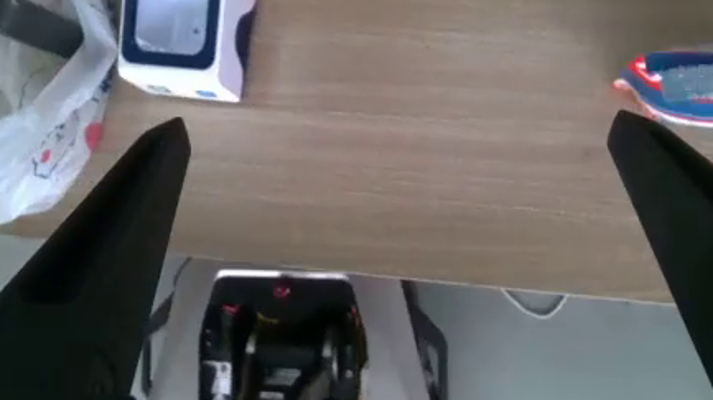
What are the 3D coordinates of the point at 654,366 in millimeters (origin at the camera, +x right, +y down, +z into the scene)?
(626, 349, 1155)

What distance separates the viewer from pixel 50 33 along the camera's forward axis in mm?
458

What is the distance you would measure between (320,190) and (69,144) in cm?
23.2

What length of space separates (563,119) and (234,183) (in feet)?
0.947

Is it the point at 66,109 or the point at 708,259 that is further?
the point at 66,109

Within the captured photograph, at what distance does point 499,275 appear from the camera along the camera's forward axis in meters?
0.447

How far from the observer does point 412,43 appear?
0.458 meters

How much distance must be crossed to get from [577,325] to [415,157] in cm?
89.5

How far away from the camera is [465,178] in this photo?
0.453m

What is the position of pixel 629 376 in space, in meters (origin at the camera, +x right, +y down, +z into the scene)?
(0.577, 0.371, 1.163)

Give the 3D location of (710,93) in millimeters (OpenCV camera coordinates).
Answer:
(206, -63, 309)

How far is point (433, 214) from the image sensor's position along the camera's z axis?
1.495 ft

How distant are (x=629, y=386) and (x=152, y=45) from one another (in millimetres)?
1164

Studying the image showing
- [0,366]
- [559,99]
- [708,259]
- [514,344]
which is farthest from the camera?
[514,344]

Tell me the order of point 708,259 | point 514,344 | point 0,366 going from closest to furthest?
1. point 0,366
2. point 708,259
3. point 514,344

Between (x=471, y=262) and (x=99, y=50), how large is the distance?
375 millimetres

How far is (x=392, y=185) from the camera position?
1.513 feet

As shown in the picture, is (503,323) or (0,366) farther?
(503,323)

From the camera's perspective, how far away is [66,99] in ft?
1.476

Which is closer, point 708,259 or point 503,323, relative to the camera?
point 708,259

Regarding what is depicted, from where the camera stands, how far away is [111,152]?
502mm

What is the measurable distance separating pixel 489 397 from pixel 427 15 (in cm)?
99.7

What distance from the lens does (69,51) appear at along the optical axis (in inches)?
19.16
